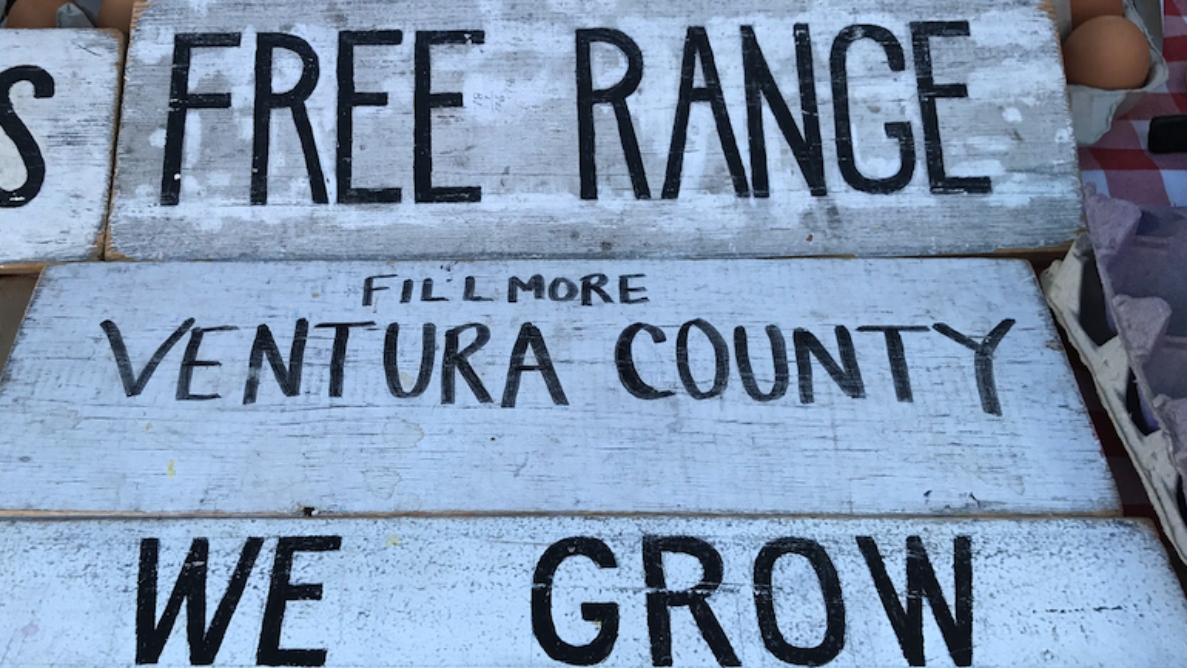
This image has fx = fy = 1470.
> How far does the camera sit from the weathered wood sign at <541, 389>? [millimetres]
593mm.
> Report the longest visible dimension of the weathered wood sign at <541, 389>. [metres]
0.434m.
